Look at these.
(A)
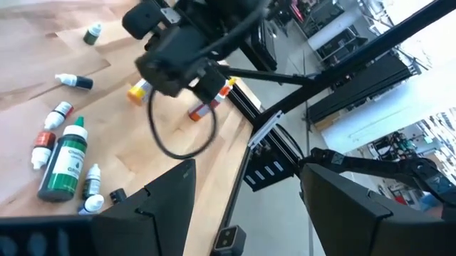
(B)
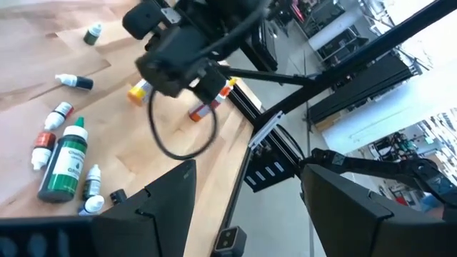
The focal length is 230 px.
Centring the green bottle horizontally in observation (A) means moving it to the right.
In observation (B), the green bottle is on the left.
